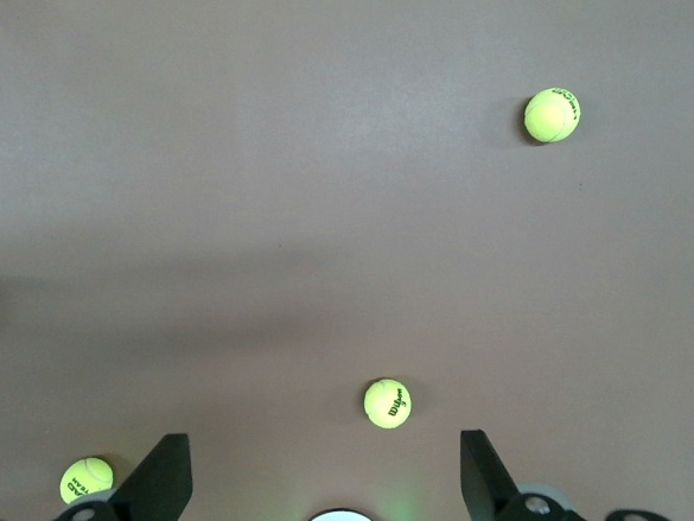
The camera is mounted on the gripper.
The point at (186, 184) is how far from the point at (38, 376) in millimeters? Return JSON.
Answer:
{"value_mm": 369}
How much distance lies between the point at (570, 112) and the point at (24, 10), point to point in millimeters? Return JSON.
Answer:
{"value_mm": 690}
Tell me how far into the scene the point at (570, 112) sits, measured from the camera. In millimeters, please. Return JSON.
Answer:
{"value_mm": 564}
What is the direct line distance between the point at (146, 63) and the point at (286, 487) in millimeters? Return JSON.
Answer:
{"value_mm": 649}
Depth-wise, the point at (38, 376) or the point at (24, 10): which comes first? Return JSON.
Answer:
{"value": "point at (24, 10)"}
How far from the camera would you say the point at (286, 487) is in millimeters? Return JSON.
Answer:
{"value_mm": 724}
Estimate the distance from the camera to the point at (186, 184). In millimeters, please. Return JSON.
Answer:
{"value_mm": 629}
